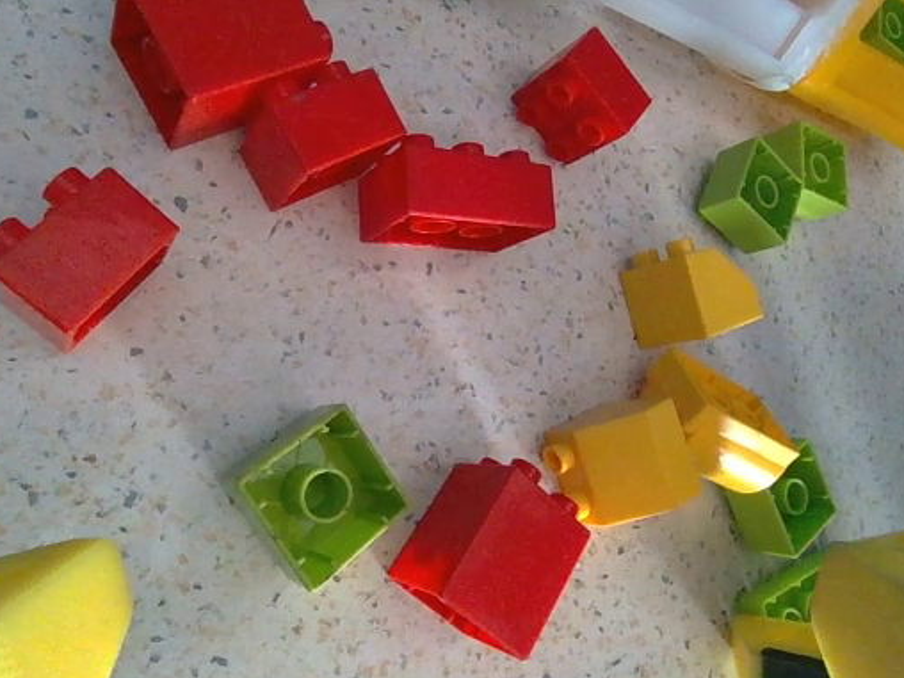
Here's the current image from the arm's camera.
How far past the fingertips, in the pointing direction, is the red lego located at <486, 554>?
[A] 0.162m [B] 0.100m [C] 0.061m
C
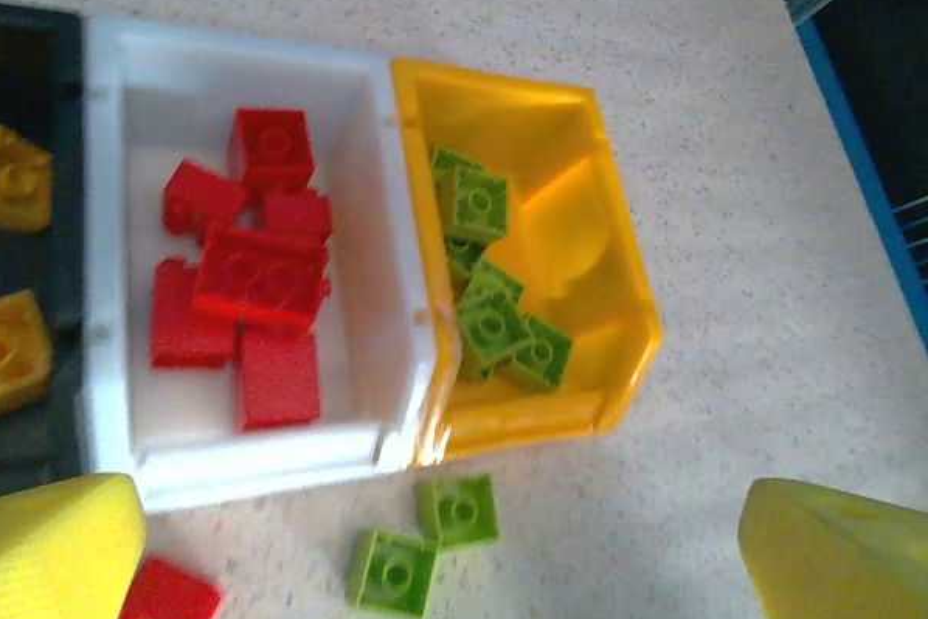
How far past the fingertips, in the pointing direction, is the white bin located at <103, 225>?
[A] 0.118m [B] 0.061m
A
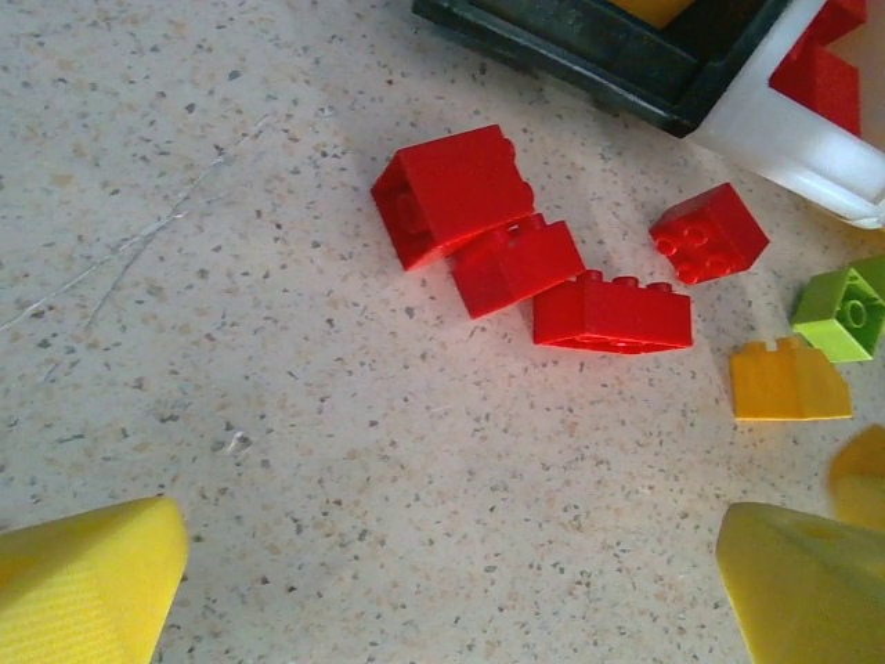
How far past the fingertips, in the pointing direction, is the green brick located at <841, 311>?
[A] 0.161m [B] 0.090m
A
